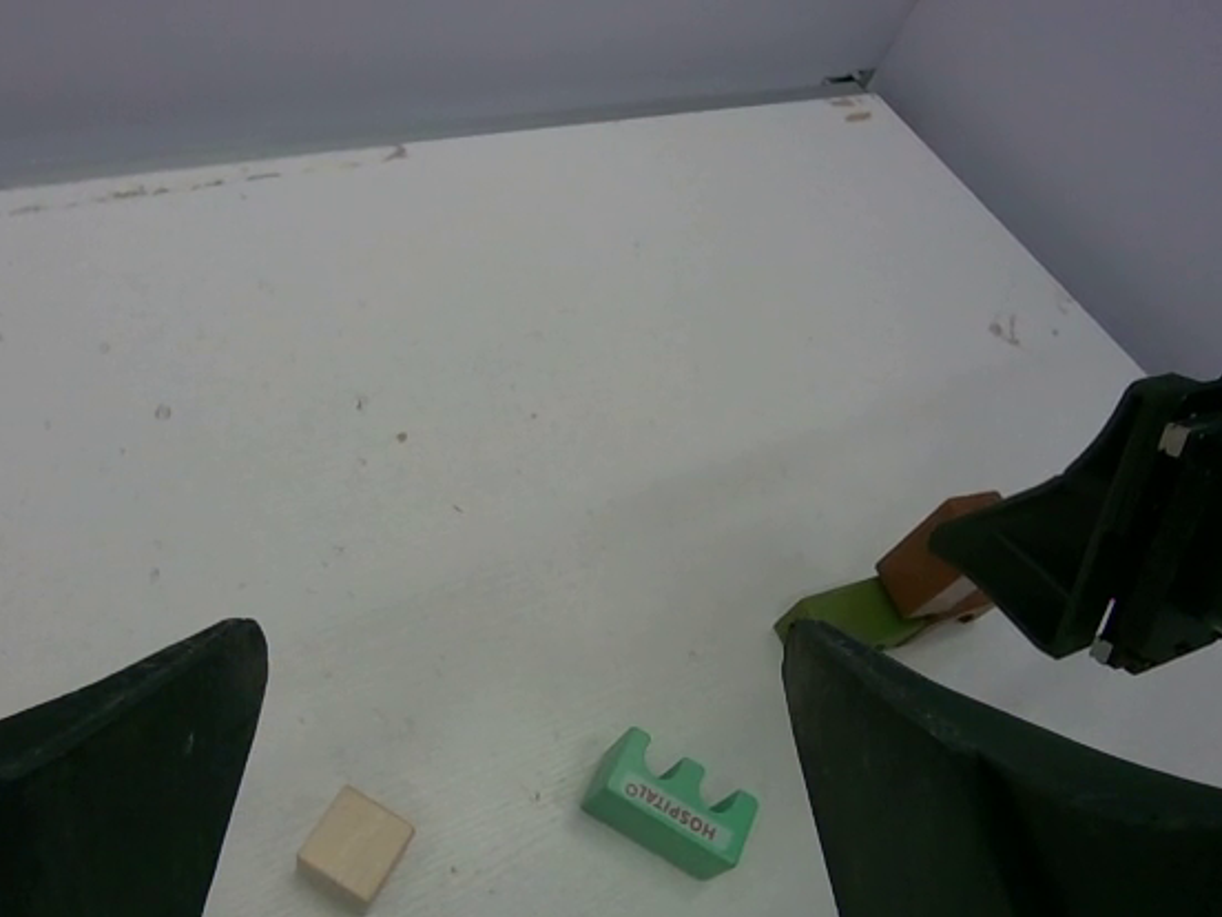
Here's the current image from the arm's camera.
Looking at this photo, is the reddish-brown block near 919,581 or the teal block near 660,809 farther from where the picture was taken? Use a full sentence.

In this photo, of the reddish-brown block near 919,581 and the teal block near 660,809, the more distant one is the reddish-brown block.

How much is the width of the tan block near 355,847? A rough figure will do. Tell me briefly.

The tan block near 355,847 is approximately 30 mm in width.

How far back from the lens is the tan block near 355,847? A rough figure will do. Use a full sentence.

From where the picture was taken, the tan block near 355,847 is about 293 mm away.

